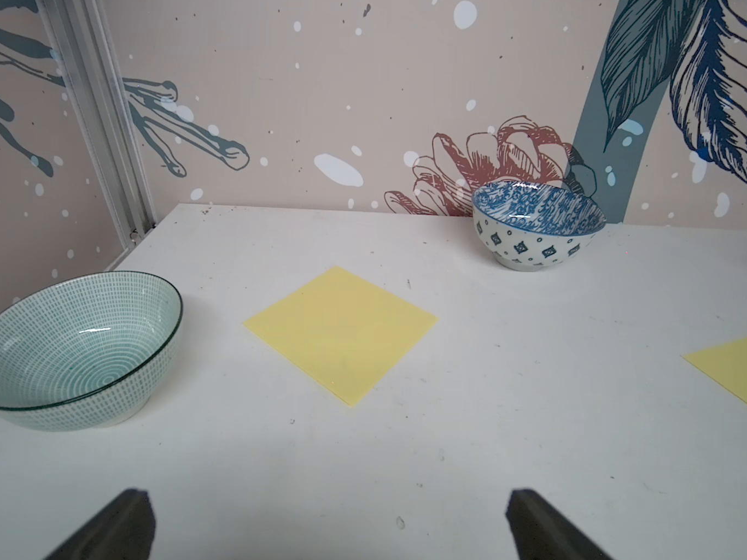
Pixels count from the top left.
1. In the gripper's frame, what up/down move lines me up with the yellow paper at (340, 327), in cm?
Move 7.1cm down.
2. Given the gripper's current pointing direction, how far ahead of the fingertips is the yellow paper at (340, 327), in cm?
19.9cm from the fingertips.
